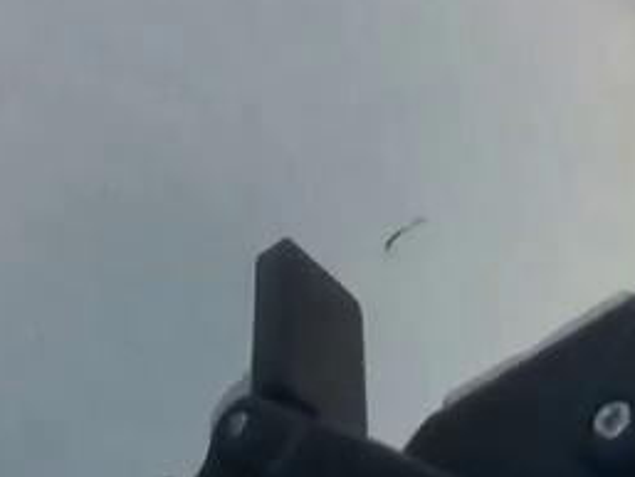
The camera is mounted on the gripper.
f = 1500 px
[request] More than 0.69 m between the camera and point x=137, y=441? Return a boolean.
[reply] false
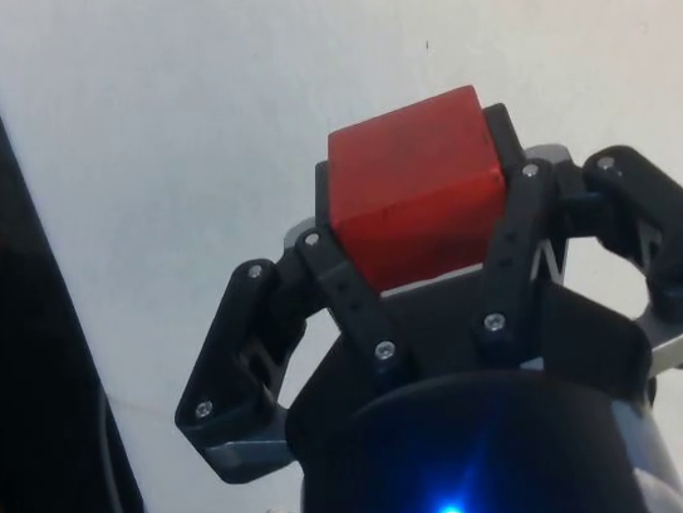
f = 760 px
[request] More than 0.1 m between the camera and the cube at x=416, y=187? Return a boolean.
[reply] true
